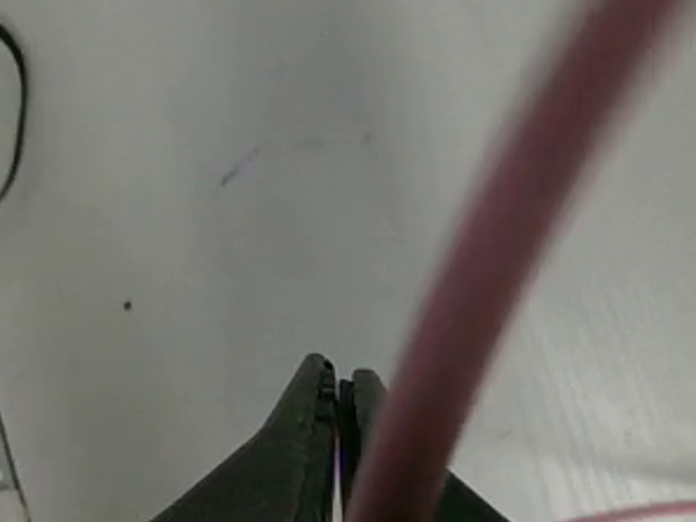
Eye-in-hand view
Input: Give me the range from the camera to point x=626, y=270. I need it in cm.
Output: Measured from the camera, point x=626, y=270 is 33cm away.
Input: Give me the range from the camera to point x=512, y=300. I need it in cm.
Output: Measured from the camera, point x=512, y=300 is 34cm away.
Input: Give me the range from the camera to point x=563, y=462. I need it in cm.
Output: Measured from the camera, point x=563, y=462 is 33cm away.
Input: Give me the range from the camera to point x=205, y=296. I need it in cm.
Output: Measured from the camera, point x=205, y=296 is 35cm away.
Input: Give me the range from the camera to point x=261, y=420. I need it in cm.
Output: Measured from the camera, point x=261, y=420 is 35cm away.
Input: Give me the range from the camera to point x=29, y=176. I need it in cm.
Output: Measured from the camera, point x=29, y=176 is 36cm away.
